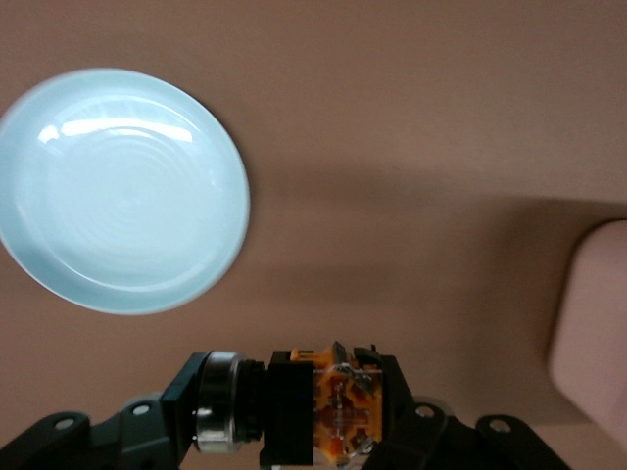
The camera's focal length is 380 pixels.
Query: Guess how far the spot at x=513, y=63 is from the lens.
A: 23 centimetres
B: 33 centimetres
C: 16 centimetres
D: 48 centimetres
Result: B
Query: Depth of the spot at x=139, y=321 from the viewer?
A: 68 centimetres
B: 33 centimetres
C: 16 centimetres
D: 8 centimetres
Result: B
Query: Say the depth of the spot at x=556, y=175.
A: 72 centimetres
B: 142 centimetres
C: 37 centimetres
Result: C
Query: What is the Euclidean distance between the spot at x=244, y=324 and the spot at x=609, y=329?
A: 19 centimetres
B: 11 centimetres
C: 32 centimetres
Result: C
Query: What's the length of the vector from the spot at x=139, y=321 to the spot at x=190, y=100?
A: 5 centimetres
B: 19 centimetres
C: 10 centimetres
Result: B
